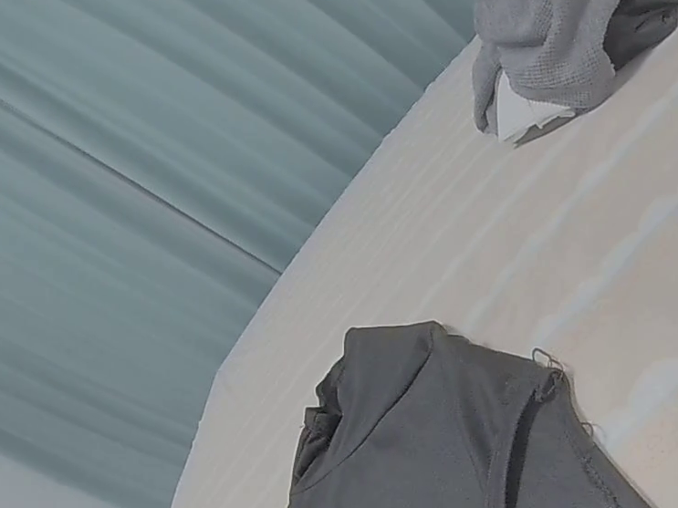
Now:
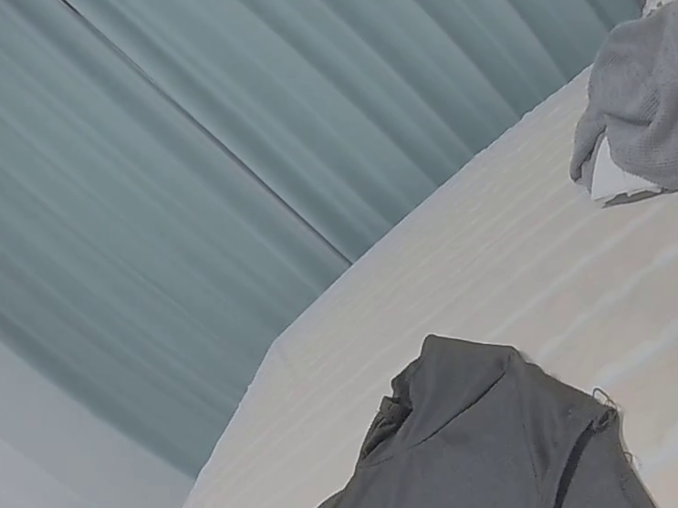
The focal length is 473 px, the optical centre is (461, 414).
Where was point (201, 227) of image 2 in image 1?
[123, 269]
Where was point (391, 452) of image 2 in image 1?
[323, 471]
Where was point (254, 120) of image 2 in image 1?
[155, 148]
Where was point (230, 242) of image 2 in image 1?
[156, 278]
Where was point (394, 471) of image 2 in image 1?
[329, 492]
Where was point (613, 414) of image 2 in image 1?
[560, 377]
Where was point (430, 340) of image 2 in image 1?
[351, 335]
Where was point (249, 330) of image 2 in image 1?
[194, 364]
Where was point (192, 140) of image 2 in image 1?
[97, 182]
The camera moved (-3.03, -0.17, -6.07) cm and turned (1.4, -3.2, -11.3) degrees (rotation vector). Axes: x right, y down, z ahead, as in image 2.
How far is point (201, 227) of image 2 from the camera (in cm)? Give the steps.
Match in image 1: (123, 269)
Lens distortion: too large to triangulate
Depth ≈ 160.8 cm
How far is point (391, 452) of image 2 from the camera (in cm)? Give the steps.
Match in image 1: (323, 471)
Lens distortion: small
Corrected for the turn = (323, 471) rotated by (-1.4, 3.2, 11.3) degrees = (341, 456)
Shift in x = 341 − 391 = -50 px
Pixels from centre = 341 − 461 = -120 px
Depth = (focal length × move right − pixels from centre × move ahead) ÷ shift = (473 × (-3.03) − (-120) × (-6.07)) ÷ (-50) = (-1433.19 − 728.4) ÷ (-50) = -2161.59 ÷ (-50) = 43.2 cm
